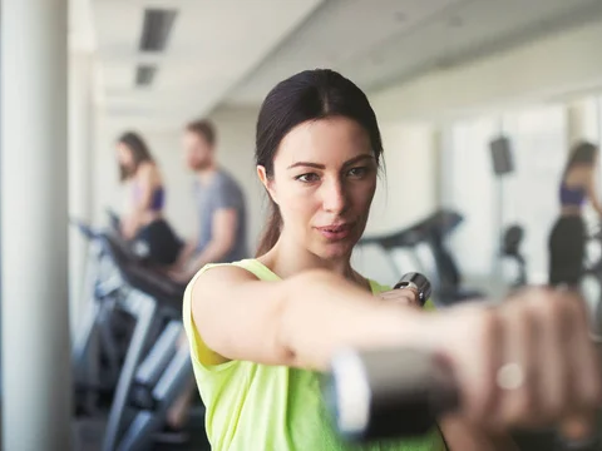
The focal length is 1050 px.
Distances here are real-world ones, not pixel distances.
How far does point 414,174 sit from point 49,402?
3.22 metres

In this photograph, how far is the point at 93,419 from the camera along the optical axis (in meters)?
5.57

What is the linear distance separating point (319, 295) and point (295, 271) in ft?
1.54

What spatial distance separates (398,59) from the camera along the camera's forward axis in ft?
19.9

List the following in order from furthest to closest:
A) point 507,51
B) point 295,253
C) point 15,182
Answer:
point 507,51, point 15,182, point 295,253

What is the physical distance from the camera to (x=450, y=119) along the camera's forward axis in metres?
6.03

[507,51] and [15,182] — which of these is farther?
[507,51]

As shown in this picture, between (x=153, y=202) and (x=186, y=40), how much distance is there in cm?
203

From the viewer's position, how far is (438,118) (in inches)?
241

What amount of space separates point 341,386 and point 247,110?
1130 centimetres

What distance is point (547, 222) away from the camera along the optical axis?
4962 millimetres

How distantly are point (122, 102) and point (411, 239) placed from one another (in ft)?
28.5

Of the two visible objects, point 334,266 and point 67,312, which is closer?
point 334,266

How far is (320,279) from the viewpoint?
22.1 inches

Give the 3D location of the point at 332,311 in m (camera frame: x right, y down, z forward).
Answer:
(0.02, 0.04, 0.50)

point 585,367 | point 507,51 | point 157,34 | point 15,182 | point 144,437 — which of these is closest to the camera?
point 585,367

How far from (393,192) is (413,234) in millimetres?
393

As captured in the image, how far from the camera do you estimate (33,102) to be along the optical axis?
3.17 m

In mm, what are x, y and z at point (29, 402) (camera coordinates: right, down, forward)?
(-845, 552, 3264)

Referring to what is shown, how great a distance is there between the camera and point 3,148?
10.4 ft

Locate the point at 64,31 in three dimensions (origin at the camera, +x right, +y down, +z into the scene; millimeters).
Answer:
(-743, -609, 3296)

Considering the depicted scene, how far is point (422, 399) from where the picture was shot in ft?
1.14

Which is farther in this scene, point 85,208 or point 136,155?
point 85,208
